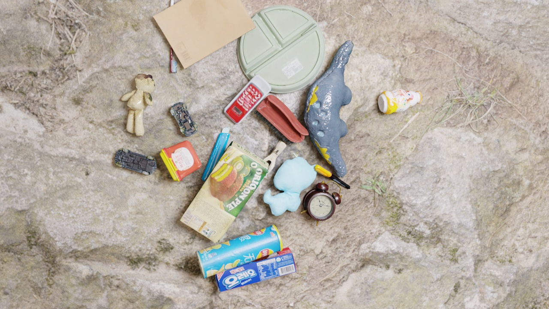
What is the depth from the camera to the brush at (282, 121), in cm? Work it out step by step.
Edge pixels: (262, 100), (303, 139)
Physical size across the line of sight ≈ 14.5 cm
Size in the image = √((303 − 262)² + (139 − 100)²) = 57 px
Focal length ≈ 390 px
Distance from the camera = focal length × physical size / size in the image = 390 × 14.5 / 57 = 99.2 cm
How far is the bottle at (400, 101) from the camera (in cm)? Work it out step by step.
Edge pixels: (377, 103), (422, 97)
Physical size across the line of sight ≈ 11.9 cm
Size in the image = √((422 − 377)² + (103 − 97)²) = 45 px
Distance from the camera = focal length × physical size / size in the image = 390 × 11.9 / 45 = 103.1 cm
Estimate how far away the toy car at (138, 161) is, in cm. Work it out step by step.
Edge pixels: (114, 156), (156, 168)
Physical size across the line of sight ≈ 11.0 cm
Size in the image = √((156 − 114)² + (168 − 156)²) = 44 px
Distance from the camera = focal length × physical size / size in the image = 390 × 11.0 / 44 = 97.5 cm
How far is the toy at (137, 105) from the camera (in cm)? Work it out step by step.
Edge pixels: (145, 74), (128, 132)
Physical size across the line of sight ≈ 15.1 cm
Size in the image = √((145 − 128)² + (132 − 74)²) = 60 px
Distance from the camera = focal length × physical size / size in the image = 390 × 15.1 / 60 = 98.2 cm
